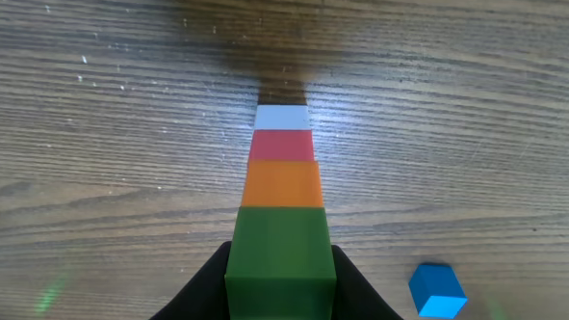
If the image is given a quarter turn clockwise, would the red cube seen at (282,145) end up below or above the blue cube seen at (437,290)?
above
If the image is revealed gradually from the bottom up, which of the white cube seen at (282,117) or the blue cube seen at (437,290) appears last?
the white cube
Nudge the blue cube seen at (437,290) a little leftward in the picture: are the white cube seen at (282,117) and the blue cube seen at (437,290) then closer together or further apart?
closer together
